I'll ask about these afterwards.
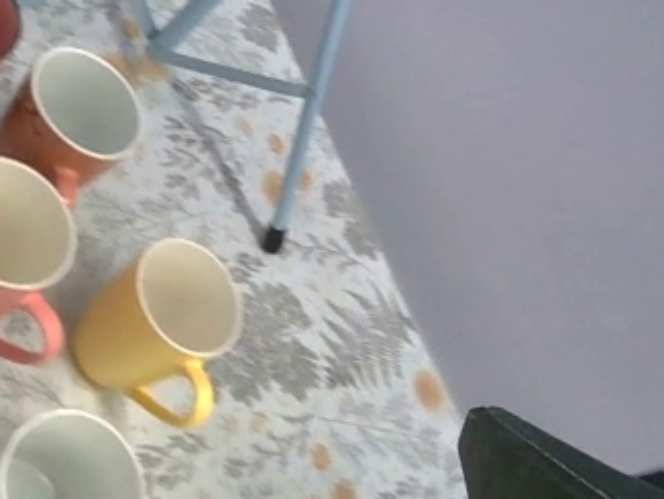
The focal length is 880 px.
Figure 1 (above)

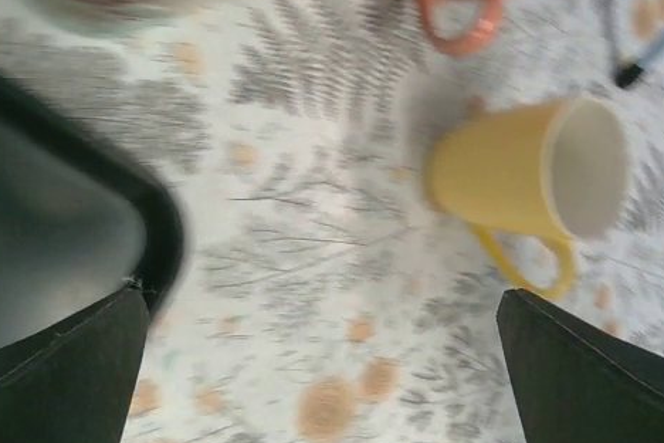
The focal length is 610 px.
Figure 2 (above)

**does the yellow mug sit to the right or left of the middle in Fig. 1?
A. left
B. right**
A

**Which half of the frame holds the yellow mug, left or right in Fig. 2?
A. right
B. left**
A

